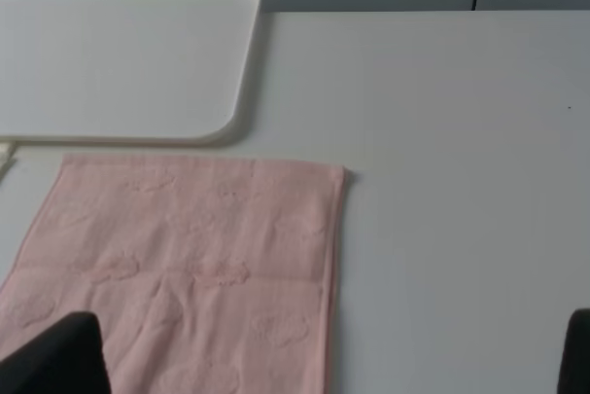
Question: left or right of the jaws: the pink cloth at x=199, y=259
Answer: left

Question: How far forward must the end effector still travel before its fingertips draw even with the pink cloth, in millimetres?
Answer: 276 millimeters

